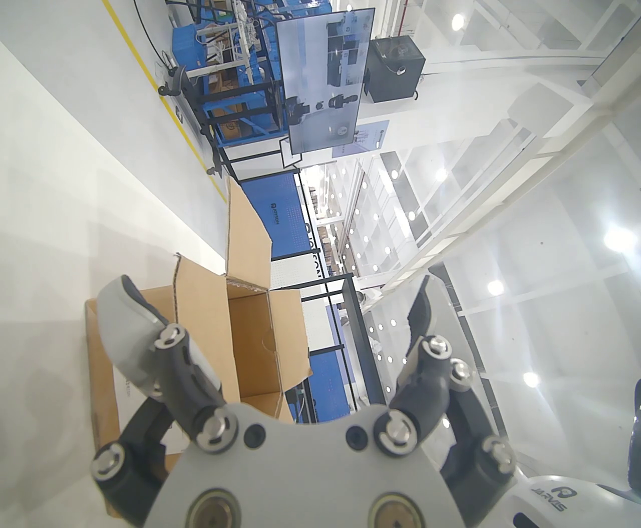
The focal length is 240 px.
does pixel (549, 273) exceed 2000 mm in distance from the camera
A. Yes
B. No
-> A. Yes
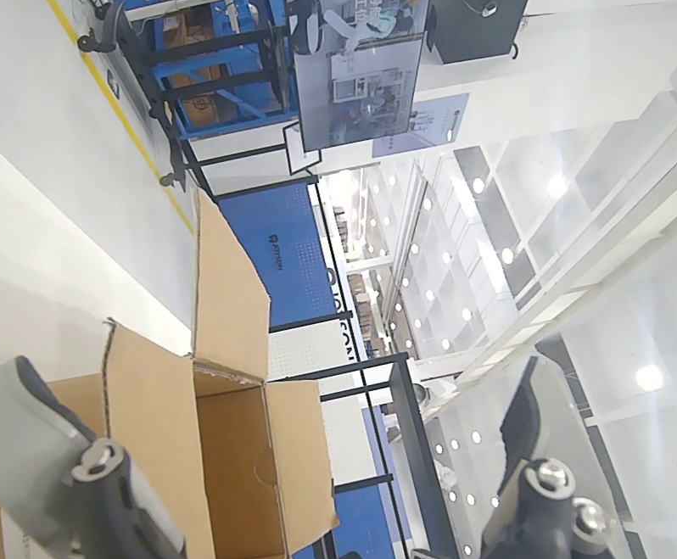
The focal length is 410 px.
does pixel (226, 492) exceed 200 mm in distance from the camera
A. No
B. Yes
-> B. Yes
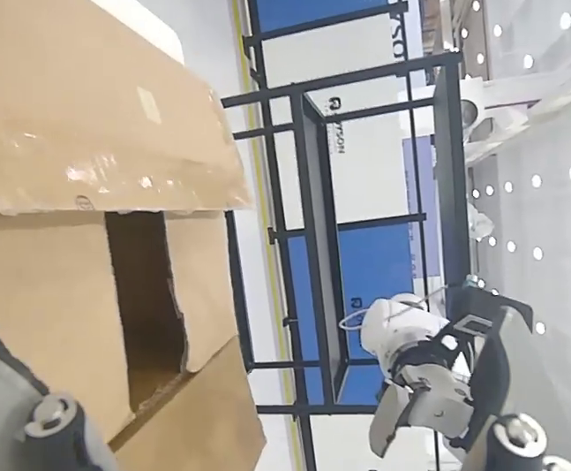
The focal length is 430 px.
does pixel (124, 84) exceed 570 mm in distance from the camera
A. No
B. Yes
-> A. No
